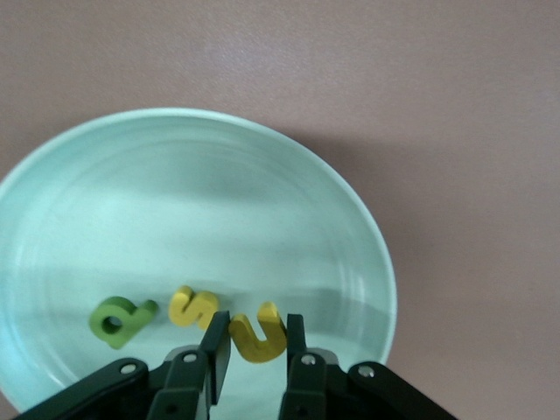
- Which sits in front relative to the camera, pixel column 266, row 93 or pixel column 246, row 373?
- pixel column 266, row 93
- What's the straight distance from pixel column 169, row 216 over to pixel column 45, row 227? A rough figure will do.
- ~6 cm
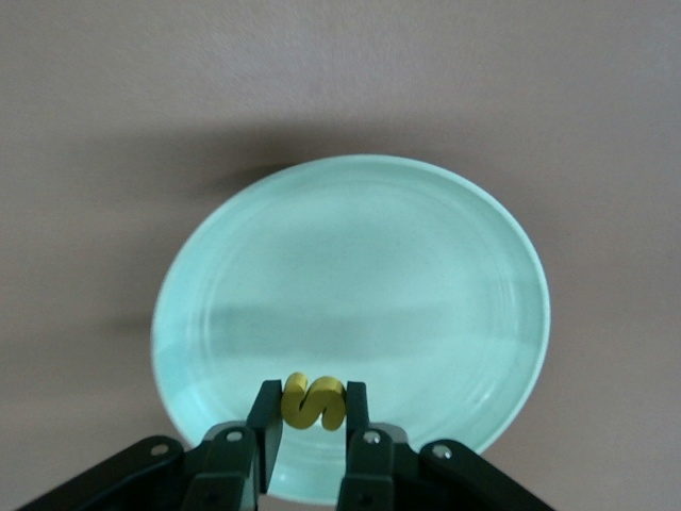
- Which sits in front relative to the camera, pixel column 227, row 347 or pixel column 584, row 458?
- pixel column 227, row 347
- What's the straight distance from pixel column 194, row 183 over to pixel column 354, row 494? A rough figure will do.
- ~16 cm
